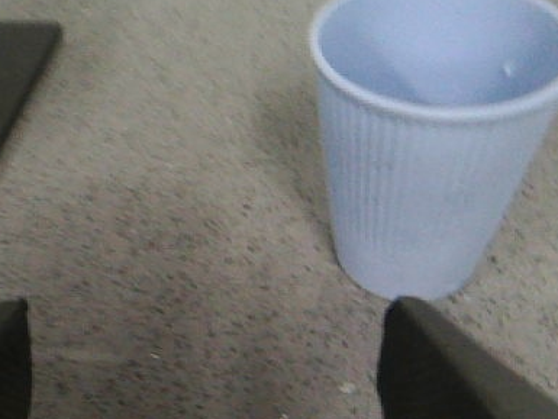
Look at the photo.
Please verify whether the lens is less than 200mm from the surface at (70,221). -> No.
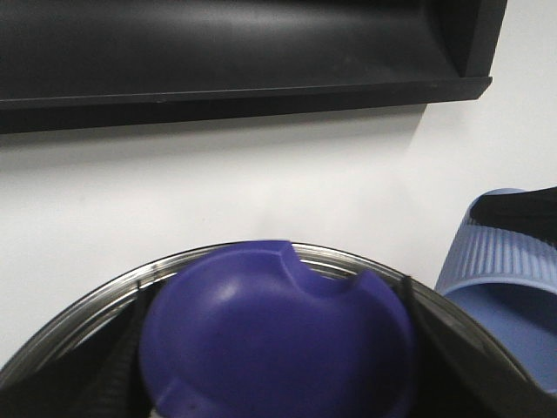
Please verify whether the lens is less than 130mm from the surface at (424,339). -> Yes.
